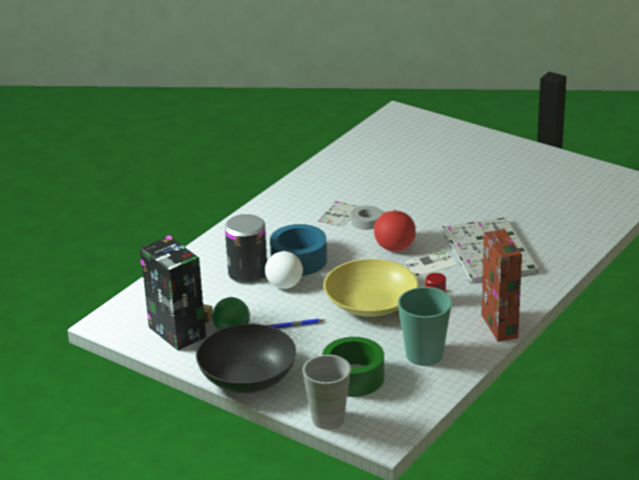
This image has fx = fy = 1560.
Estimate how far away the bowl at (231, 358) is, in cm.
258.4
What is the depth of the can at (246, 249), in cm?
282.6
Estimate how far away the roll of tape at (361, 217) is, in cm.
300.0
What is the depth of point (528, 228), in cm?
298.6
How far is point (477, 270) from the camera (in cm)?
284.5
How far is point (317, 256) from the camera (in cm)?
286.3
